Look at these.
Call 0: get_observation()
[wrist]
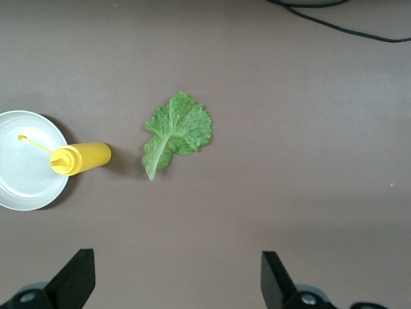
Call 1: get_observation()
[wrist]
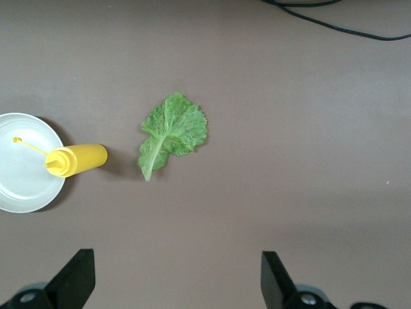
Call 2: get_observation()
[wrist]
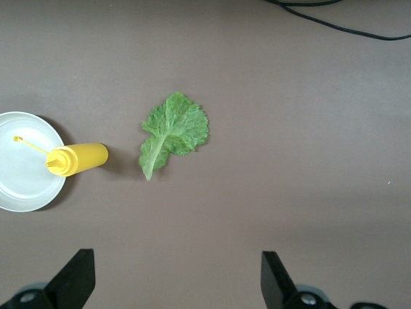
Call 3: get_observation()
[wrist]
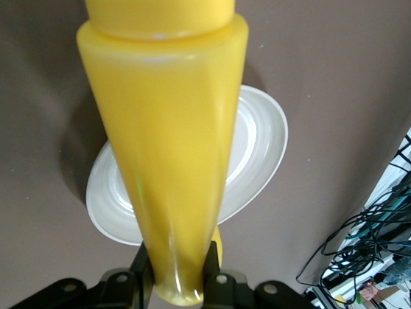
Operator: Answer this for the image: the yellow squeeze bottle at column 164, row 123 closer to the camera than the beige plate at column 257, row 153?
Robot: yes
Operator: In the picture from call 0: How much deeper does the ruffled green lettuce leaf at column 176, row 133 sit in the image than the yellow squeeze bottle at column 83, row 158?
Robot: 0.097 m
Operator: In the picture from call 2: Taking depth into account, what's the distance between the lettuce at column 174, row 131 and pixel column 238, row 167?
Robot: 0.144 m
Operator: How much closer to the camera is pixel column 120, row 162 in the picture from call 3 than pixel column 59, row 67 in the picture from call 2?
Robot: 0.475 m
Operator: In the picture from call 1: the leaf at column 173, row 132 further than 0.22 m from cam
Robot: yes
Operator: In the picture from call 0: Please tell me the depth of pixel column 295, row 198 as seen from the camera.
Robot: 0.568 m
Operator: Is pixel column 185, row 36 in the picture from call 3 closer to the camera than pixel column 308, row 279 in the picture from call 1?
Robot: yes
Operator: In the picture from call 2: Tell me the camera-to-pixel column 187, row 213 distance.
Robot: 0.574 m
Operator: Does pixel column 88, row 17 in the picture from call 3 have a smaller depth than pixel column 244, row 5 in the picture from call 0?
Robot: yes
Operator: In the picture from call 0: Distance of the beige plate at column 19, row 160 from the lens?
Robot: 0.567 m
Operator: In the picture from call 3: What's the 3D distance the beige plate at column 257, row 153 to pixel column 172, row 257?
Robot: 0.212 m
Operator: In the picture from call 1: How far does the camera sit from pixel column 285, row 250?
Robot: 0.576 m
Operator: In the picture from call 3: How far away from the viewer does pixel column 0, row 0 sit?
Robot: 0.141 m
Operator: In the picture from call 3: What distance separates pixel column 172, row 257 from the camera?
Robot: 0.111 m
